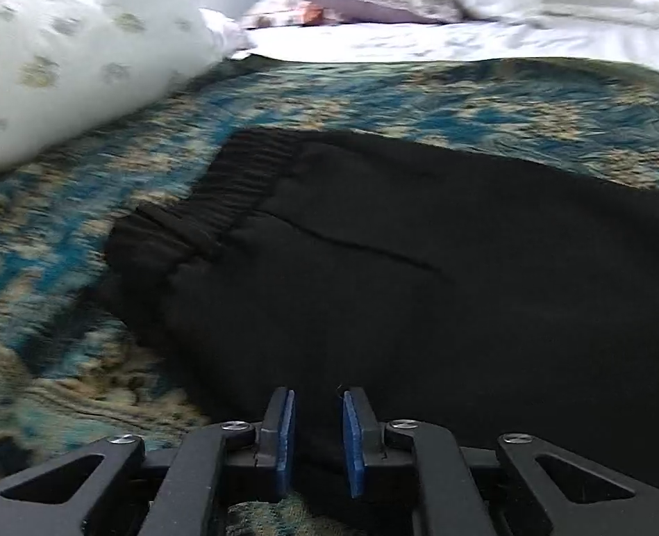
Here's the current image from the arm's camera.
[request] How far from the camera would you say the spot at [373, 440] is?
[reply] 0.101 m
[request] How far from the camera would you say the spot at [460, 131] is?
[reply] 0.408 m
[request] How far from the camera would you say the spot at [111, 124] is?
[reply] 0.583 m
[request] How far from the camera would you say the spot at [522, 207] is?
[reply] 0.250 m
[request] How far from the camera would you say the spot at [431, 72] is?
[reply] 0.566 m
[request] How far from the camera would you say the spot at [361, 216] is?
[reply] 0.251 m
